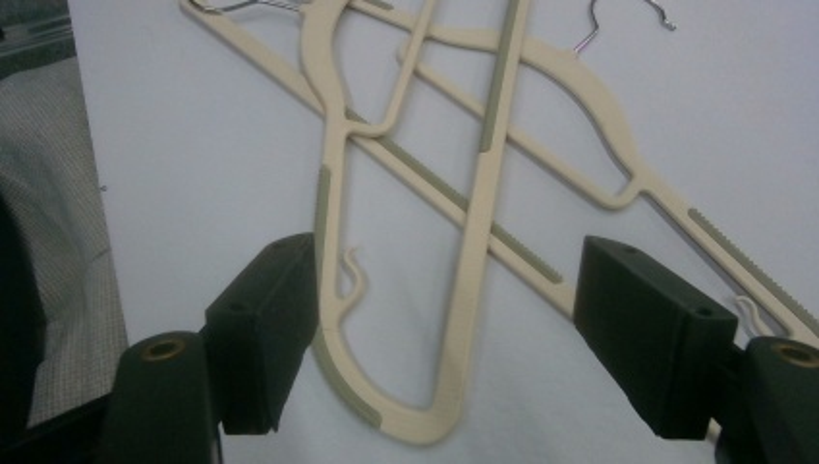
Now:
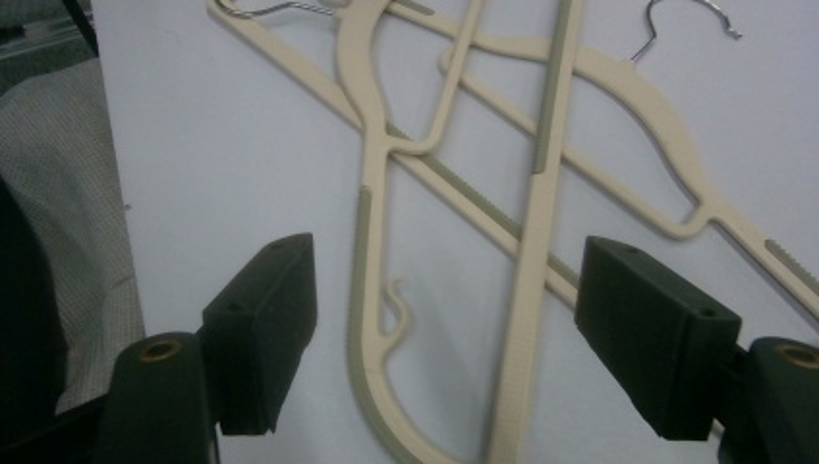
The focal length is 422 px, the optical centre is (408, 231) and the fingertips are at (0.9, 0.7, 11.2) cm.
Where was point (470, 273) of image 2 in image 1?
[420, 241]
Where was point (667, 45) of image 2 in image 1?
[608, 36]
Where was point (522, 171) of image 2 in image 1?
[470, 150]
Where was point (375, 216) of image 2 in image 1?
[335, 193]
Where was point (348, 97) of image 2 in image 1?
[311, 86]
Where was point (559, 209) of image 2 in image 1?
[503, 184]
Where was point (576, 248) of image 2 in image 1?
[520, 220]
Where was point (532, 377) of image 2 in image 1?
[475, 333]
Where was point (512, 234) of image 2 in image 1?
[460, 206]
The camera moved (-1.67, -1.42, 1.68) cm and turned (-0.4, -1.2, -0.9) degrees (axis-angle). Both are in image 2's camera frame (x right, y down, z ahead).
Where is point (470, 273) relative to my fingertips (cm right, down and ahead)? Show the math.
Same point in image 1: (420, 241)
Lens distortion: small
With the camera's turn undone = (420, 241) rotated by (0.4, 1.2, 0.9) degrees = (429, 238)
Disparity in x = 429 - 470 = -41 px
Pixels from centre = 429 - 408 = 21 px
Depth = (focal length × move right - pixels from centre × move ahead) / disparity = (422 × (-1.67) - 21 × 1.68) / (-41) = (-704.74 - 35.28) / (-41) = -740.02 / (-41) = 18.0 cm
Right of the camera = (x - centre x) × depth / focal length = (470 - 408) × 18.0 / 422 = 2.6 cm
Down from the camera = (y - centre y) × depth / focal length = (273 - 231) × 18.0 / 422 = 1.8 cm
Offset = (right, down, depth) - fingertips = (2.6, 1.8, 18.0) - (0.9, 0.7, 11.2) = (1.7, 1.1, 6.8) cm
Between the fingers? no
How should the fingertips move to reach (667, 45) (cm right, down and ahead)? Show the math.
Same point in image 1: (608, 36)
Lens distortion: small
With the camera's turn undone = (608, 36) rotated by (0.4, 1.2, 0.9) degrees = (623, 34)
Disparity in x = 623 - 667 = -44 px
Pixels from centre = 623 - 408 = 215 px
Depth = (focal length × move right - pixels from centre × move ahead) / disparity = (422 × (-1.67) - 215 × 1.68) / (-44) = (-704.74 - 361.2) / (-44) = -1065.94 / (-44) = 24.2 cm
Right of the camera ≈ 15.0 cm
Down from the camera ≈ -10.9 cm
Offset = (right, down, depth) - fingertips = (15.0, -10.9, 24.2) - (0.9, 0.7, 11.2) = (14.1, -11.6, 13.0) cm
Between the fingers? no
